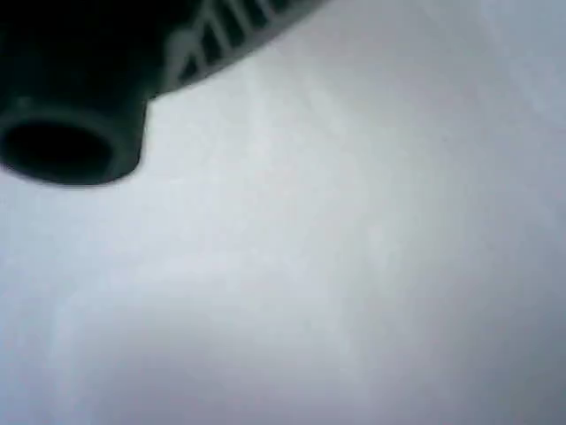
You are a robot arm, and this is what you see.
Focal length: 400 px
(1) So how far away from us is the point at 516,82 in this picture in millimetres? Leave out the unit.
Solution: 165
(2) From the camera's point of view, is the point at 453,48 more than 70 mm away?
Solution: Yes
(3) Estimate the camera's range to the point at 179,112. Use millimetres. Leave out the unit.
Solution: 177
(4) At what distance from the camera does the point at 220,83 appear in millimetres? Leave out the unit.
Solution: 169
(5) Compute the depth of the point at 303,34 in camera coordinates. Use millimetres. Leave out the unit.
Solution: 157
